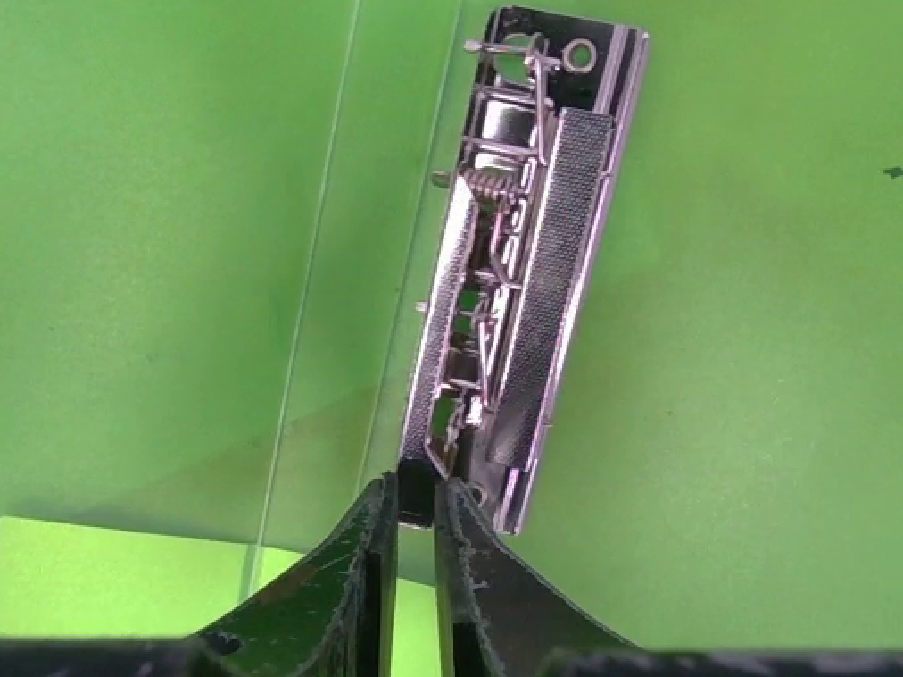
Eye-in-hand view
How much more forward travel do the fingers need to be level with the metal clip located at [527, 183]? 1.7 in
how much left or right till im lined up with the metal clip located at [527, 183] 0.8 in right
